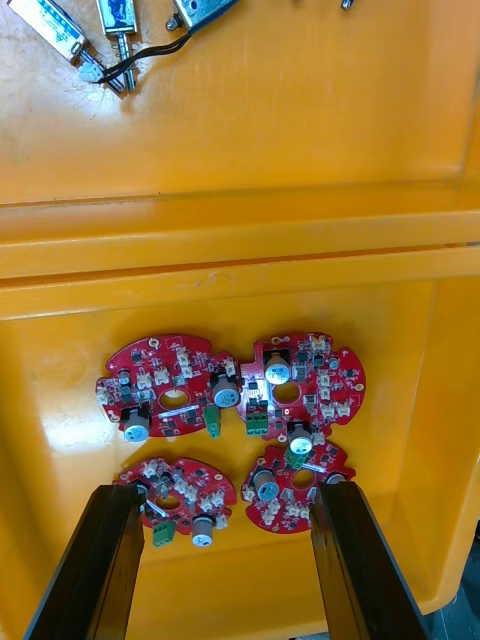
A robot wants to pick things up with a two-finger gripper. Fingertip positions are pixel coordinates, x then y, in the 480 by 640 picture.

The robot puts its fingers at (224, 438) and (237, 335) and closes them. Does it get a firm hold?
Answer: Yes

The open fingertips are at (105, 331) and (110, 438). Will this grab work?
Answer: No

